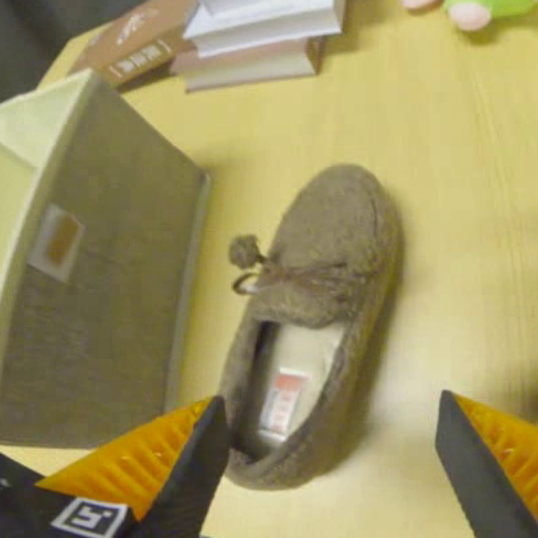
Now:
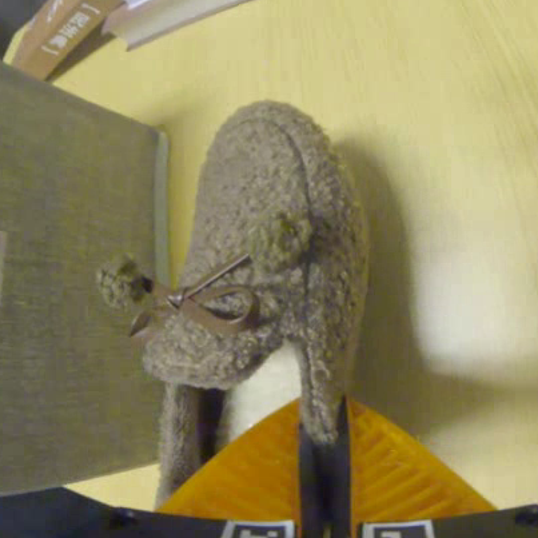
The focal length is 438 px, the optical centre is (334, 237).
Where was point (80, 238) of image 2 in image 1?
[134, 246]
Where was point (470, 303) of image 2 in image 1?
[433, 348]
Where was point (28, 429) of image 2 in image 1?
[58, 389]
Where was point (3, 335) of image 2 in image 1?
[61, 308]
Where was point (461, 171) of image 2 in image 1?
[445, 250]
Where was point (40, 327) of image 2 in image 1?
[90, 309]
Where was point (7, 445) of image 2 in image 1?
[35, 400]
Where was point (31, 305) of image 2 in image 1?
[88, 289]
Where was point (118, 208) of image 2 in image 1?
[164, 229]
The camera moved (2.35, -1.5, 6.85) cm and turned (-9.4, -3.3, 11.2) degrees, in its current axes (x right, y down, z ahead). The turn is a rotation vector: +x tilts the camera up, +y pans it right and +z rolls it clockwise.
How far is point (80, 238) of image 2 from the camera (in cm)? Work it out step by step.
Match in image 1: (134, 246)
Lens distortion: too large to triangulate
Depth by eye: about 22.8 cm
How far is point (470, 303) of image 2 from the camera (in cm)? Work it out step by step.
Match in image 1: (433, 348)
Lens distortion: too large to triangulate
Depth by eye: about 20.7 cm
